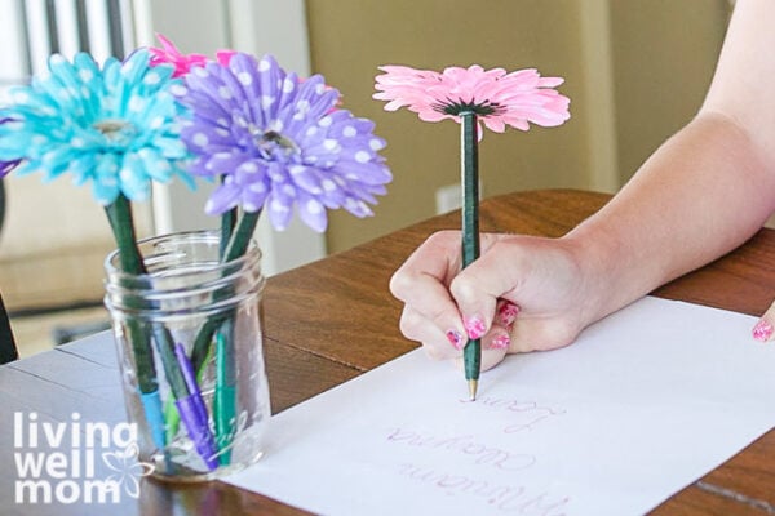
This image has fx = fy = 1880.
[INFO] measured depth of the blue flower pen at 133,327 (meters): 0.883
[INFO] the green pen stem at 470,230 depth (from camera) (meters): 0.986
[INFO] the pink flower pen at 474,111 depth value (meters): 0.951
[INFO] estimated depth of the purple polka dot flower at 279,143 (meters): 0.843
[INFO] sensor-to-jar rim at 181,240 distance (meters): 0.945
